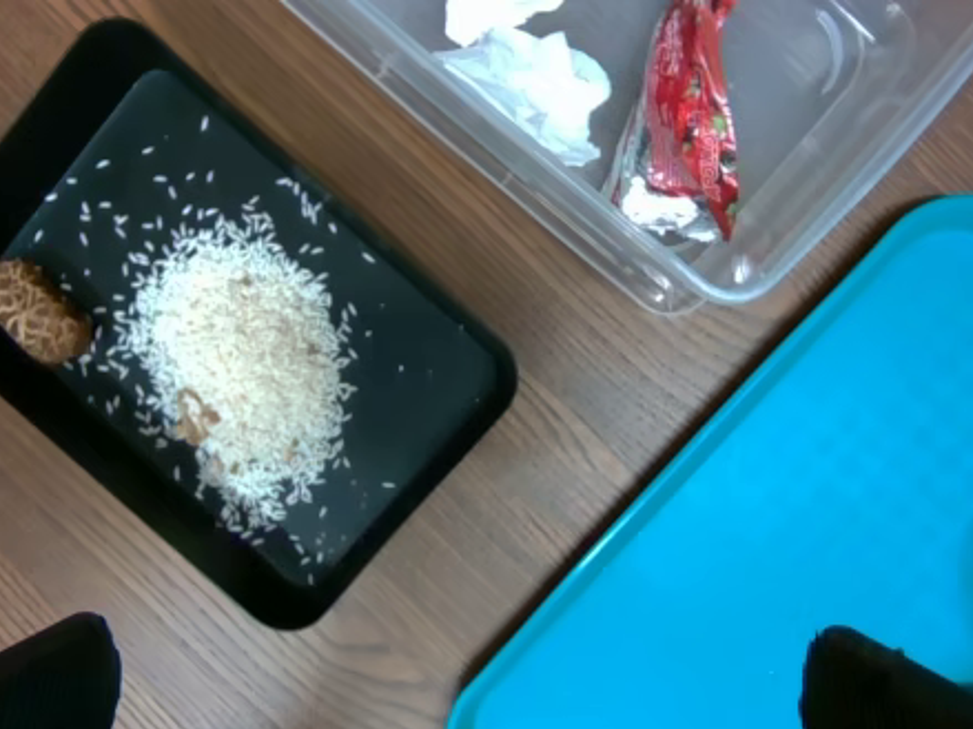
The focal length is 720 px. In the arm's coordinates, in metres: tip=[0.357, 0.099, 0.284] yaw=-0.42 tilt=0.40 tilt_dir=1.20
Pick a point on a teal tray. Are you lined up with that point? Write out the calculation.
Teal tray: pixel (956, 402)
Where the gripper would land: (475, 433)
Gap right in the picture ≈ 0.249 m
Gap up in the picture ≈ 0.018 m
Picture right, in the arm's axes = (cos(yaw), sin(yaw)) = (cos(-0.42), sin(-0.42)) = (0.913, -0.408)
Picture up, in the arm's axes = (-sin(yaw), cos(yaw)) = (0.408, 0.913)
Move = gap right × picture right + gap up × picture up = 0.249 × (0.913, -0.408) + 0.018 × (0.408, 0.913) = (0.235, -0.085) m
Goal = tip + move = (0.357, 0.099) + (0.235, -0.085) = (0.592, 0.014) m
Distance to move = √(0.235² + (-0.085)²) = 0.250 m
Lined up (within 0.02 m)? 0.250 ≥ 0.02, so no
